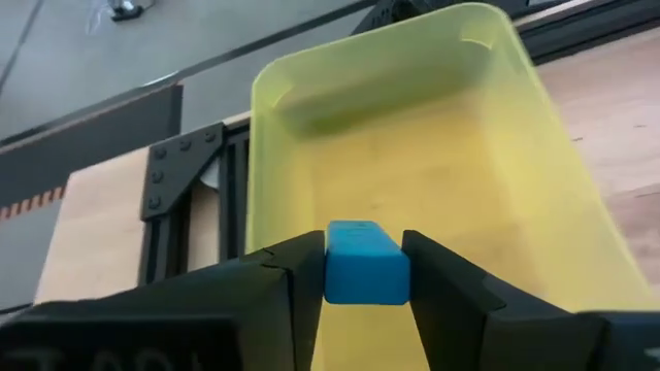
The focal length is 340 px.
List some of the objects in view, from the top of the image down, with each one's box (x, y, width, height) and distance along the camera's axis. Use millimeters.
black metal frame: [140, 0, 520, 283], 207 mm
yellow plastic bin: [246, 4, 410, 367], 216 mm
black metal frame: [138, 119, 112, 166], 239 mm

